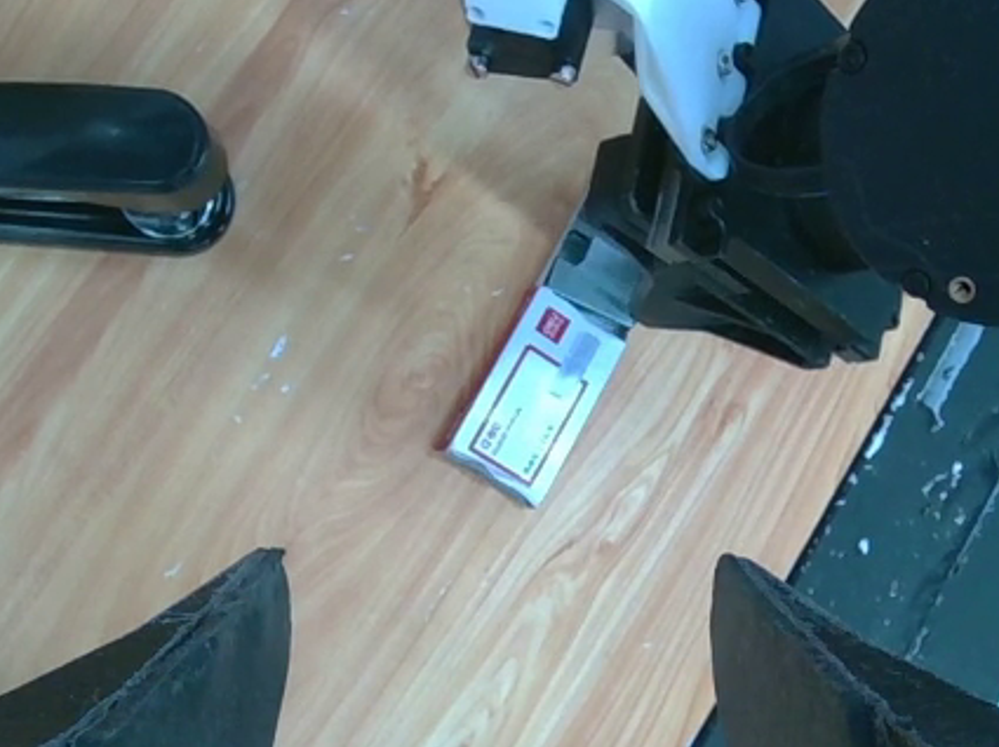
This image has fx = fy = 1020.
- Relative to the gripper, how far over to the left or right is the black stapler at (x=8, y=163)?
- 4.9 inches left.
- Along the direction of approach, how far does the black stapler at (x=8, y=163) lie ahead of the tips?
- 5.3 inches.
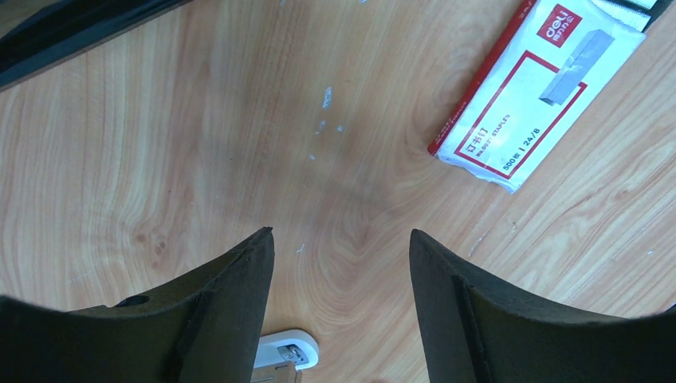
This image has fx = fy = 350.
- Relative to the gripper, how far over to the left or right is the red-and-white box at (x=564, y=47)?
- 2.9 inches right.
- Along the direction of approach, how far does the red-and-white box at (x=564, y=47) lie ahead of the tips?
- 1.2 inches.
